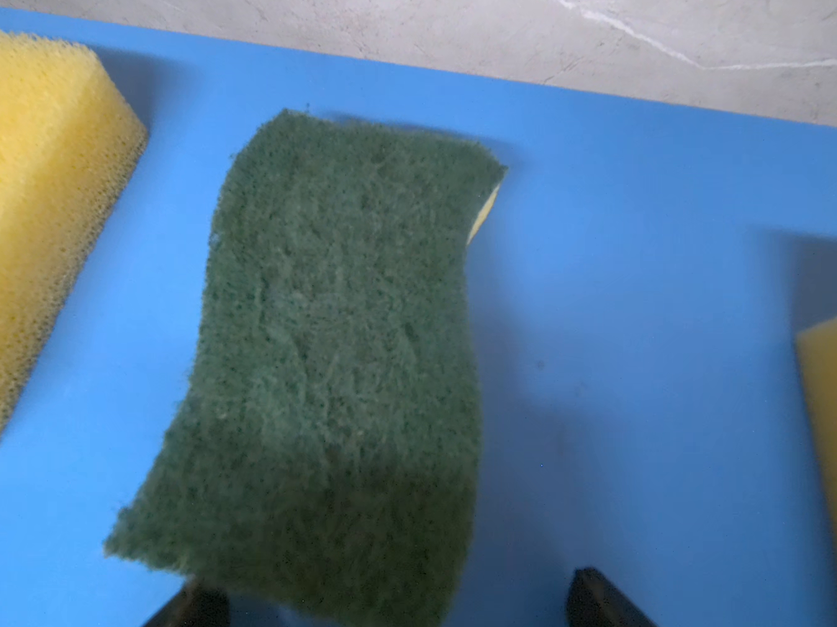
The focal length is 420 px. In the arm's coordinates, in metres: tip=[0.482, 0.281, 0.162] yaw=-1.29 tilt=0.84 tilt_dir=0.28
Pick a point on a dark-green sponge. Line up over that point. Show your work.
Dark-green sponge: at (307, 496)
Going straight down, the gripper lands at: (393, 587)
Gap right in the image ≈ -0.018 m
Gap up in the image ≈ 0.018 m
Image right, in the arm's axes = (cos(yaw), sin(yaw)) = (cos(-1.29), sin(-1.29)) = (0.277, -0.961)
Image up, in the arm's axes = (-sin(yaw), cos(yaw)) = (0.961, 0.277)
Move = gap right × image right + gap up × image up = -0.018 × (0.277, -0.961) + 0.018 × (0.961, 0.277) = (0.012, 0.022) m
Target = tip + move = (0.482, 0.281) + (0.012, 0.022) = (0.494, 0.303) m
Distance to move = √(0.012² + 0.022²) = 0.025 m
Lined up to begin with (within 0.02 m)? 0.025 ≥ 0.02, so no
